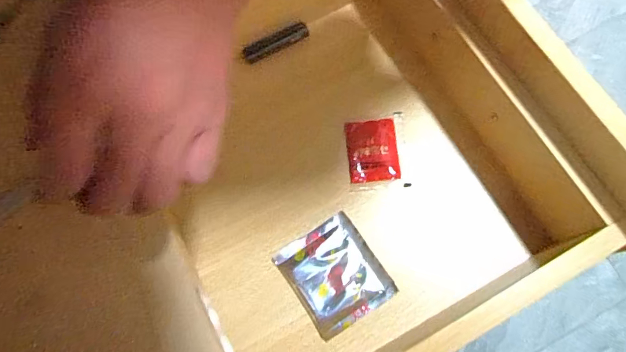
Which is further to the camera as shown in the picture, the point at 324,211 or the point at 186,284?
the point at 324,211

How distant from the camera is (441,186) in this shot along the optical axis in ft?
1.413

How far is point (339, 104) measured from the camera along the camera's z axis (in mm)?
435

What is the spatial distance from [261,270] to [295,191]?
0.081 meters

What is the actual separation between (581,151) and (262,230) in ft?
0.909

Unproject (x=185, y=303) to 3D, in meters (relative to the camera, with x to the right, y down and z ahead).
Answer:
(-0.075, 0.075, 0.250)

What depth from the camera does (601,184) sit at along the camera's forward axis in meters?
0.307

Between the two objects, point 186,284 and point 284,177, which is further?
point 284,177

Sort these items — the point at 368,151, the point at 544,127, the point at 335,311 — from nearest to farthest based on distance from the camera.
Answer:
the point at 544,127 → the point at 335,311 → the point at 368,151

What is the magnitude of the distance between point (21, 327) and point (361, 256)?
0.826 ft

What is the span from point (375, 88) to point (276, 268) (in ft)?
0.682

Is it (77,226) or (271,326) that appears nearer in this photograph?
(77,226)

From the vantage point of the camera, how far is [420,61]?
428 mm

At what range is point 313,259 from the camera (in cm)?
38.3

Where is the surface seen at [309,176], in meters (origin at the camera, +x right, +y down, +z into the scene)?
(-0.003, 0.000, 0.414)

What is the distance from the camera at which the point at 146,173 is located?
19.3cm

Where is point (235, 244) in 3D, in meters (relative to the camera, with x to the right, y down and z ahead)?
(-0.073, 0.064, 0.398)

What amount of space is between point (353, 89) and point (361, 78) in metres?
0.016

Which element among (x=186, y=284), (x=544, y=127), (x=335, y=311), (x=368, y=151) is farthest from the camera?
(x=368, y=151)

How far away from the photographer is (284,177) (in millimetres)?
416

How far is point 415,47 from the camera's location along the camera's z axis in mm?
433

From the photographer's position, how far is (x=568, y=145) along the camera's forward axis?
12.50 inches

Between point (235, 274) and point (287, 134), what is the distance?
5.79 inches
